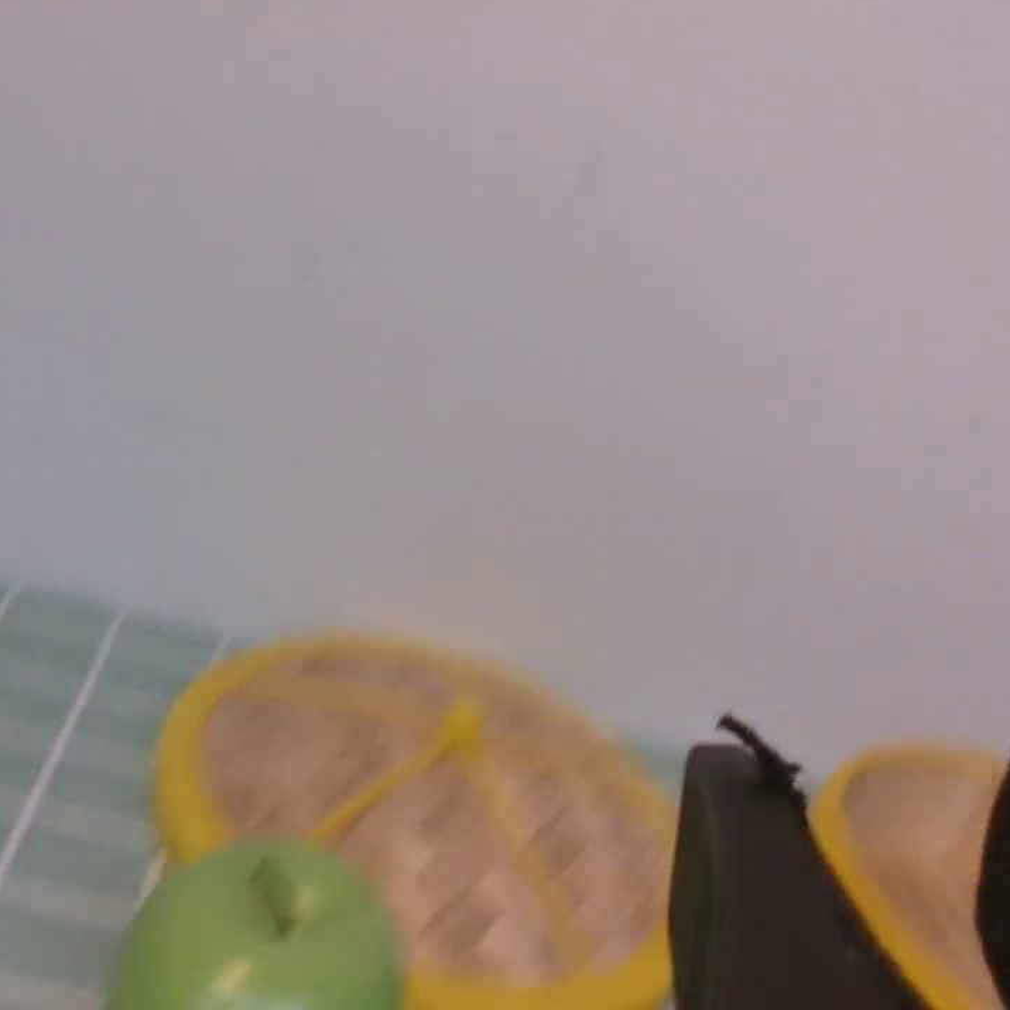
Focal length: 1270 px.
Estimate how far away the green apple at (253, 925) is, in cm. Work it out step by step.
Actual size ≈ 6.3 cm
Edges: (130, 925), (391, 925)
Apparent size = 391 − 130 = 261 px
Distance from the camera = focal length × actual size ÷ apparent size = 1270 × 6.3 ÷ 261 = 30.7 cm
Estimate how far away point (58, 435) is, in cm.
50.9
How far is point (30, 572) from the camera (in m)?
0.539
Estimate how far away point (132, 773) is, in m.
0.458
